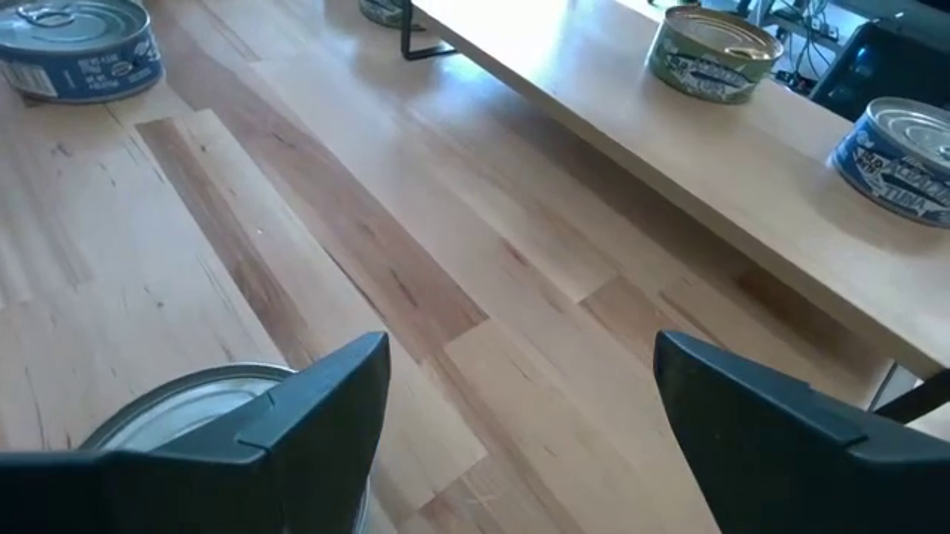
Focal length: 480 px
Measured from the fingertips in the gripper frame, the blue-labelled tin at (892, 155) lies 8.5 inches to the right, 0.8 inches up and 6.9 inches forward.
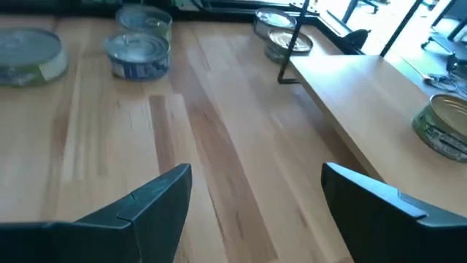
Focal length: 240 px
Measured from the fingertips in the gripper frame, the blue-labelled tin at (139, 50) lies 5.8 inches to the left, 1.8 inches up and 9.7 inches forward.
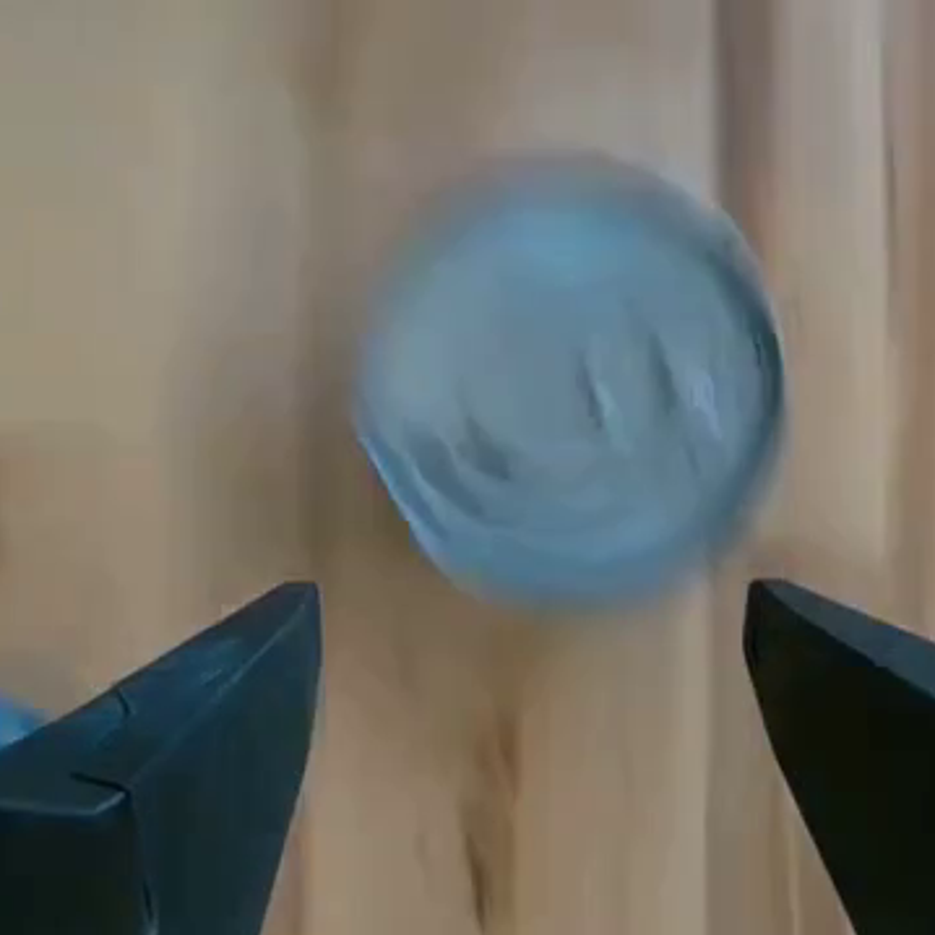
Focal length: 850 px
Measured from the fingertips in the gripper frame, the teal-banded tin at (574, 404) lies 0.4 inches to the right, 0.4 inches up and 2.6 inches forward.
